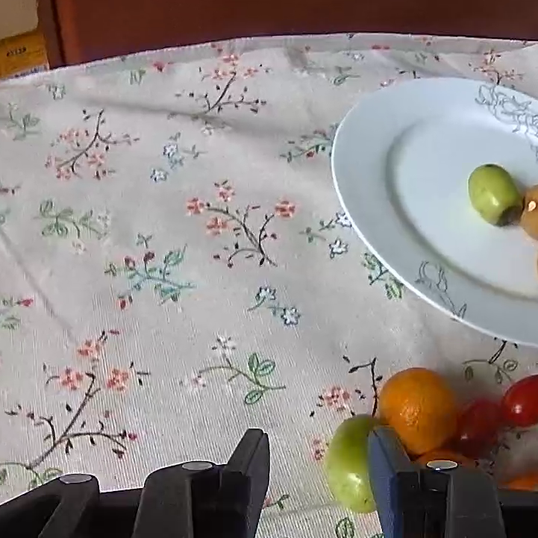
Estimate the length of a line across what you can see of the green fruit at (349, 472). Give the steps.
True size ≈ 3.4 cm
Opposite edges: (348, 509), (351, 417)
Apparent size = √((351 − 348)² + (509 − 417)²) = 92 px
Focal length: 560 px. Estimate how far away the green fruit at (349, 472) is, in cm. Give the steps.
Depth = focal length × true size ÷ apparent size = 560 × 3.4 ÷ 92 = 20.7 cm
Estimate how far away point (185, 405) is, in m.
0.218
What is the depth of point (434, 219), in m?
0.285
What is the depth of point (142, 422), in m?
0.212
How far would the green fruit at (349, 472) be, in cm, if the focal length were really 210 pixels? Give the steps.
Depth = focal length × true size ÷ apparent size = 210 × 3.4 ÷ 92 = 7.8 cm
